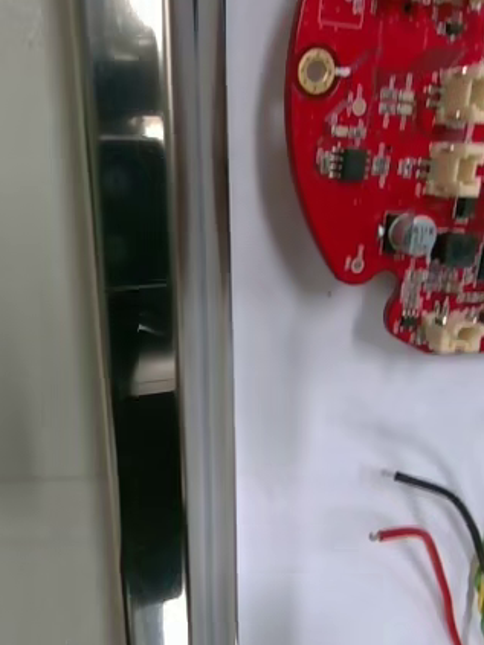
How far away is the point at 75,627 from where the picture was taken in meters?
0.132

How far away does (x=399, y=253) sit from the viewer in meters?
0.122

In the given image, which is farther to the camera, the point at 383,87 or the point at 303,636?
the point at 303,636

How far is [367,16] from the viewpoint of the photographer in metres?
0.112

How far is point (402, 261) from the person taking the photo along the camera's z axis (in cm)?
12.2

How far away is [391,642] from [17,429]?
108mm

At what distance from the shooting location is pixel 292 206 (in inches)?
4.71

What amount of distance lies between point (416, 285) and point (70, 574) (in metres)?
0.097

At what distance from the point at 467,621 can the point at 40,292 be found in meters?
0.134

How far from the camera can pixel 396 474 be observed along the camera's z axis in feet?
0.451

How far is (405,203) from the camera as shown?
120mm

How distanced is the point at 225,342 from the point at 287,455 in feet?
0.100

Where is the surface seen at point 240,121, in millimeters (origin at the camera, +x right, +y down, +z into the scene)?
(0, -37, 114)

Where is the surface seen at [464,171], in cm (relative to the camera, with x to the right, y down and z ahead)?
(4.2, -2.8, 11.9)

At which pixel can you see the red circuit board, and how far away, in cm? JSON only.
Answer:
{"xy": [432, 119], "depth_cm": 11.8}

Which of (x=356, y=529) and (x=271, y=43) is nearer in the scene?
(x=271, y=43)

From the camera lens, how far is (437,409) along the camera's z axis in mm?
136

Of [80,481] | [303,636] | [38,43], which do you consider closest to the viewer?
[38,43]
